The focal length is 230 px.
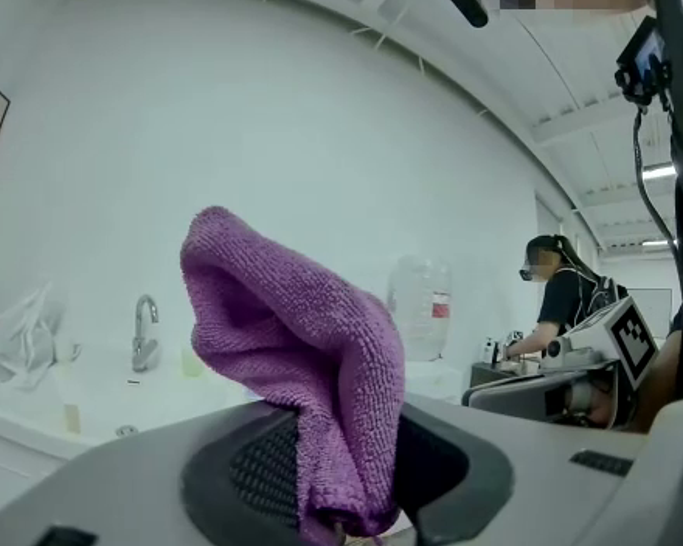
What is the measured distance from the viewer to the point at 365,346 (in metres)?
0.074

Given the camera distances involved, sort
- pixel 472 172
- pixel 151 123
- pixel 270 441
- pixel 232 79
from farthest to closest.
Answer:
pixel 472 172
pixel 232 79
pixel 151 123
pixel 270 441

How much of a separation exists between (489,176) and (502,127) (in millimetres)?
735

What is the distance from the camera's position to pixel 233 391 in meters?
0.685

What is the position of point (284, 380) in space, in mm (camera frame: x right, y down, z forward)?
(-21, 41, 82)

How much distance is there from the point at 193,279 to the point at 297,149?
1.057 meters

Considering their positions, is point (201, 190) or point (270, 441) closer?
point (270, 441)

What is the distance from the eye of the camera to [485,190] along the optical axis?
5.102 feet

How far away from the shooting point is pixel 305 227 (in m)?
0.967

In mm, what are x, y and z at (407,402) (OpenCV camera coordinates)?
(25, 50, 81)

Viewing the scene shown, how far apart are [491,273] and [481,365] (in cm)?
64.8

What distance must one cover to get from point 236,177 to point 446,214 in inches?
45.61

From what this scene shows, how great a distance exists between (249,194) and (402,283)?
74.6 centimetres

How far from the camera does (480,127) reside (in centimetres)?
162.6

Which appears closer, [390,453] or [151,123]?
[390,453]

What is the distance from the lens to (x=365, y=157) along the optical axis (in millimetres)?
1117

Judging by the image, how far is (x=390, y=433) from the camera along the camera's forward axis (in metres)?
0.070

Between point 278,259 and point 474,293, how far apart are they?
161.3cm

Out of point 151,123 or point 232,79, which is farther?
point 232,79

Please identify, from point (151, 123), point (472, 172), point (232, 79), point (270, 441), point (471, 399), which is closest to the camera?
point (270, 441)

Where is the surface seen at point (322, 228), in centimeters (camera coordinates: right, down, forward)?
(-8.4, -19.2, 99.9)

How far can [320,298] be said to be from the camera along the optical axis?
0.077 meters

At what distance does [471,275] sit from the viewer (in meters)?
1.409
